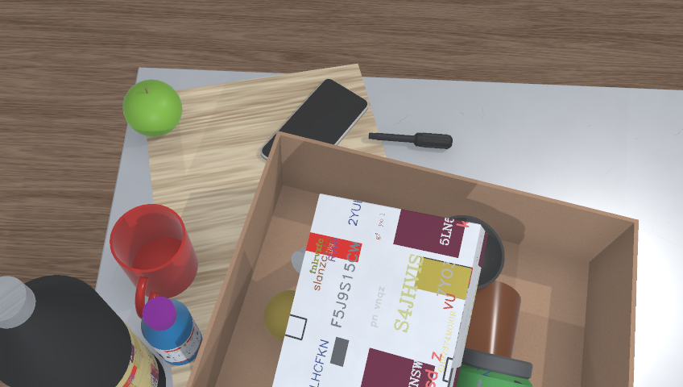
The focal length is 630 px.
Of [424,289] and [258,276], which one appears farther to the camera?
[258,276]

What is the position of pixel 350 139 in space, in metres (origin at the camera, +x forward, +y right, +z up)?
(0.833, 0.012, 0.071)

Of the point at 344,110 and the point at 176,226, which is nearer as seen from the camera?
the point at 176,226

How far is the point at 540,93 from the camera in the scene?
34.91 inches

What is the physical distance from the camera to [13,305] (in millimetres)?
395

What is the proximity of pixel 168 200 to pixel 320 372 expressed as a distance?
33.2 cm

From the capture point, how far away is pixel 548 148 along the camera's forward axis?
84.5 centimetres

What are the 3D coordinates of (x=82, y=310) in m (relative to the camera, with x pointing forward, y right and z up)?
(0.454, -0.188, -0.084)

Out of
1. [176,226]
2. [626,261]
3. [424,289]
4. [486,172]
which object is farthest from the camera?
[486,172]

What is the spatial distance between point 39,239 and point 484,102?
103.2 centimetres

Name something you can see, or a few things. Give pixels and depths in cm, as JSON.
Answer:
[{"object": "jar", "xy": [493, 371], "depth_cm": 55.7}, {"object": "bottle", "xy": [171, 330], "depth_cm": 60.2}, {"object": "screwdriver", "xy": [417, 139], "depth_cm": 81.8}, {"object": "mug", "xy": [152, 248], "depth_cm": 74.2}]

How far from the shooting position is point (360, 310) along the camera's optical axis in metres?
0.56

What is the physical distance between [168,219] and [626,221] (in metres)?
0.50

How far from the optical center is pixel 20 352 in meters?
0.42

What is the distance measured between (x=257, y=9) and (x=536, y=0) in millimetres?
800

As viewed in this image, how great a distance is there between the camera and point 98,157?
1486 millimetres

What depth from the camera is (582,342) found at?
28.41 inches

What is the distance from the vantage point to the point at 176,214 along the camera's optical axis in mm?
672
